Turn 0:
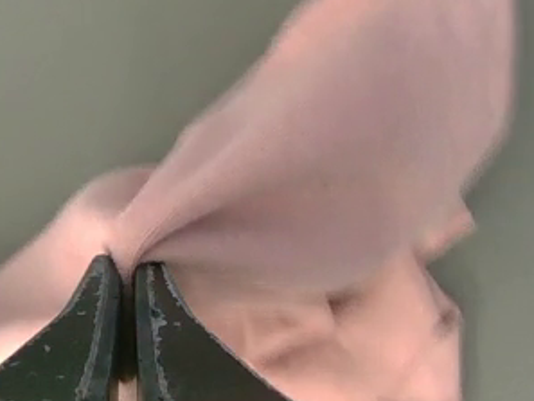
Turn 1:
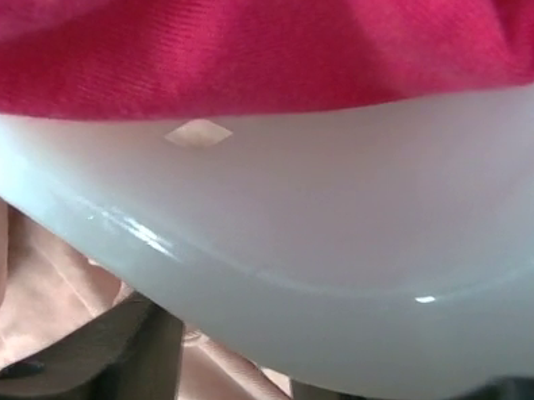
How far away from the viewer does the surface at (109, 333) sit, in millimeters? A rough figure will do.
Maybe 89 millimetres.
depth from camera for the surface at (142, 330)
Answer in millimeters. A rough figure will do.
It's roughly 91 millimetres from the lens.
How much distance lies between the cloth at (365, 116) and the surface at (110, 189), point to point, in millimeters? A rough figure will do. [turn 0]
Roughly 118 millimetres.
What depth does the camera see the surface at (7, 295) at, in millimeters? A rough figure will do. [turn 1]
Roughly 265 millimetres from the viewpoint.
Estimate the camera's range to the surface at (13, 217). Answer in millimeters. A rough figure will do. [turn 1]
231 millimetres.
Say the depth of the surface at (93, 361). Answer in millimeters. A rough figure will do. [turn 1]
The surface at (93, 361) sits about 77 millimetres away.
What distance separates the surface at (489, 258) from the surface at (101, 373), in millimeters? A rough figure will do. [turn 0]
Straight line: 192 millimetres.
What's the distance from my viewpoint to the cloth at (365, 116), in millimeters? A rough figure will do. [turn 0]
Close to 227 millimetres.
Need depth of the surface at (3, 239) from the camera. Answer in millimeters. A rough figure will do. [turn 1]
Maybe 216 millimetres.
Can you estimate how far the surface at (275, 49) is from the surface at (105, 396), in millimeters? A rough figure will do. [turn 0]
approx 185 millimetres
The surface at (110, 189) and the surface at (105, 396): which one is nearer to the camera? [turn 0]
The surface at (105, 396) is closer.
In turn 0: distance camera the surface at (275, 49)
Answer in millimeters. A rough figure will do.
About 246 millimetres.
